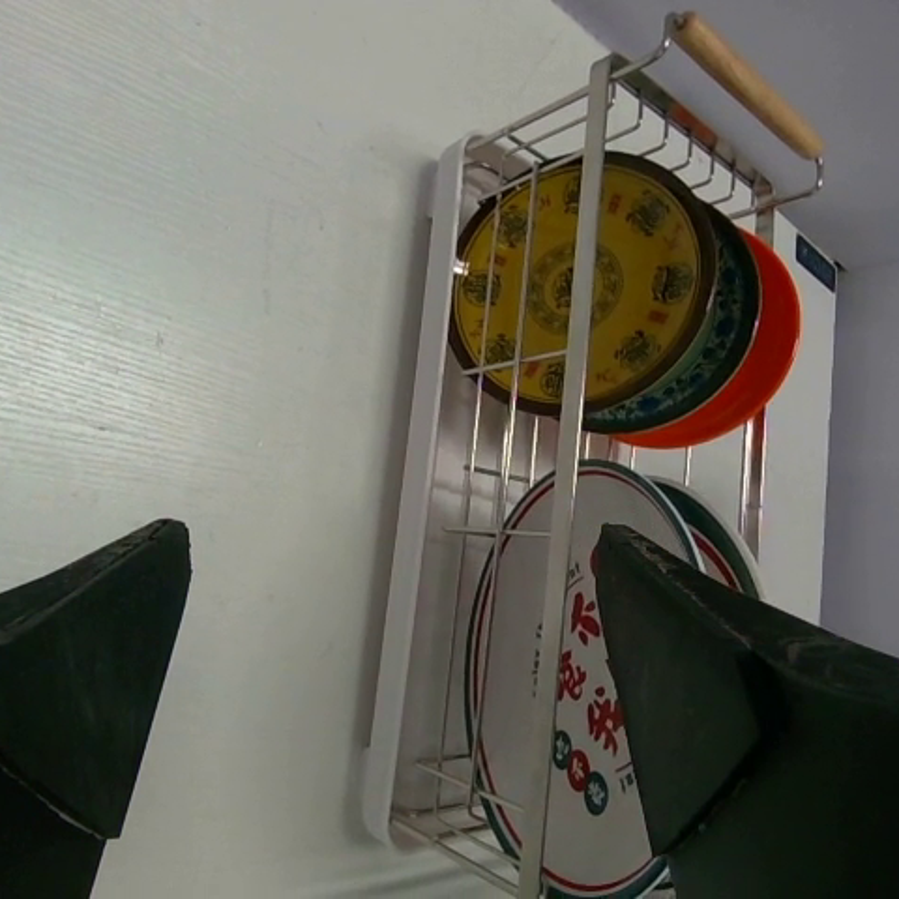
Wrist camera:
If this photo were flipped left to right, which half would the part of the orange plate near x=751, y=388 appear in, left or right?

Left

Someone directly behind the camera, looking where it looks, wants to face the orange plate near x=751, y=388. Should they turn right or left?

Right

